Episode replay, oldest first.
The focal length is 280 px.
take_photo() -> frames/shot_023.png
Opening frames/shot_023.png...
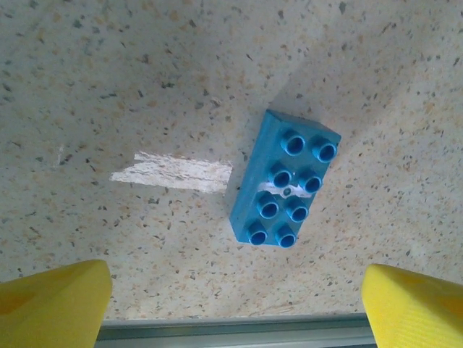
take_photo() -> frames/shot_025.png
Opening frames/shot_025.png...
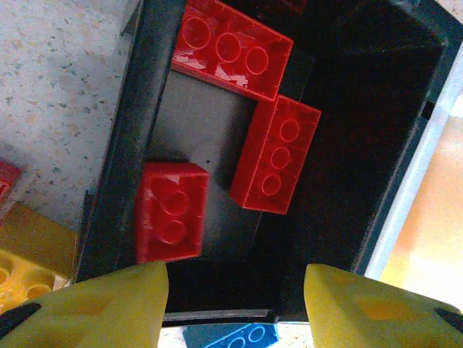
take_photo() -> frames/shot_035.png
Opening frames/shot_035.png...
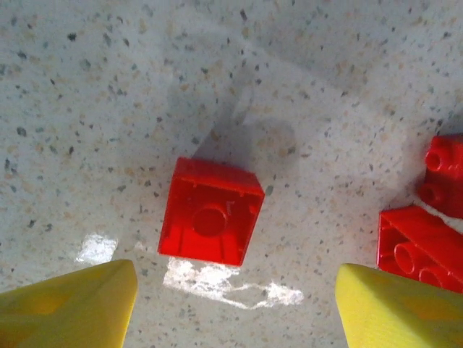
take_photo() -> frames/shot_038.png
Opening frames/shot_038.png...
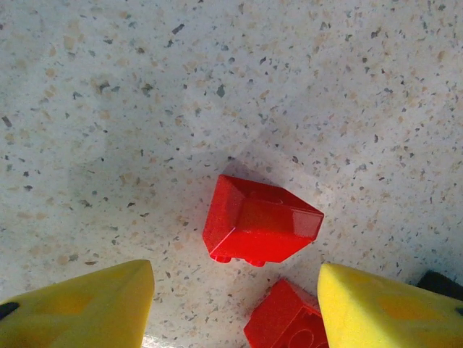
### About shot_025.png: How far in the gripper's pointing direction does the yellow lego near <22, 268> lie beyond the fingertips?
0.9 cm.

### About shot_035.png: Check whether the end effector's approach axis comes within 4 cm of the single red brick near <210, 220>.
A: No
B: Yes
B

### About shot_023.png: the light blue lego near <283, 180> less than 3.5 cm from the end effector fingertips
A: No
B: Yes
A

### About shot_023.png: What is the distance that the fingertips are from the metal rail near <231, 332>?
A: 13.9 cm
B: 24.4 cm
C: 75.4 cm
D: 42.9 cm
A

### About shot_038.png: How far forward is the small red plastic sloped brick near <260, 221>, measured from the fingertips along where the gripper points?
1.1 cm.

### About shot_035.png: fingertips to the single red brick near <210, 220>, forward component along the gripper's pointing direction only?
1.4 cm.

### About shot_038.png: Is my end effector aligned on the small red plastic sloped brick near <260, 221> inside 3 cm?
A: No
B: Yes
B

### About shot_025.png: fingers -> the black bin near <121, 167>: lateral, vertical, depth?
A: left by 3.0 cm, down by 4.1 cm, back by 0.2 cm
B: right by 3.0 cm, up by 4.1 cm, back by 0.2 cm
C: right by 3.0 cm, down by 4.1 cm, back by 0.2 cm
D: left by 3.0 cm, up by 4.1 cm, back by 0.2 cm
D

